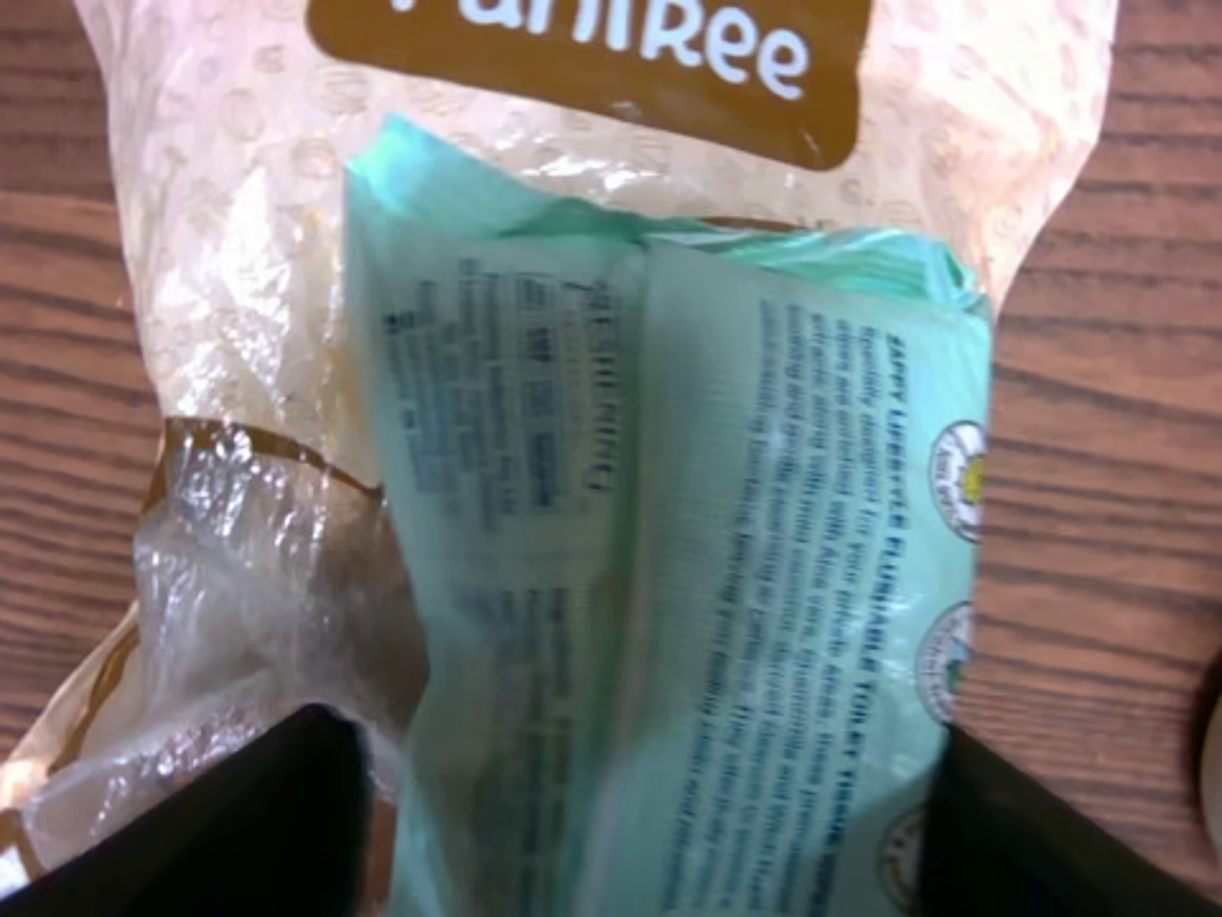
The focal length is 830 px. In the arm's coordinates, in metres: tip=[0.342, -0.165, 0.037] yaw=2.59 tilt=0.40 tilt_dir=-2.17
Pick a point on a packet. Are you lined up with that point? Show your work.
Packet: pixel (268, 625)
Where the gripper would land: (615, 752)
Gap right in the image ≈ -0.049 m
Gap up in the image ≈ 0.009 m
Image right, in the arm's axes = (cos(yaw), sin(yaw)) = (cos(2.59), sin(2.59)) = (-0.852, 0.524)
Image up, in the arm's axes = (-sin(yaw), cos(yaw)) = (-0.524, -0.852)
Move = gap right · image right + gap up · image up = -0.049 · (-0.852, 0.524) + 0.009 · (-0.524, -0.852) = (0.037, -0.033) m
New position = tip + move = (0.342, -0.165) + (0.037, -0.033) = (0.379, -0.198) m
Length of the move = √(0.037² + (-0.033)²) = 0.050 m
Lined up (within 0.02 m)? 0.050 ≥ 0.02, so no
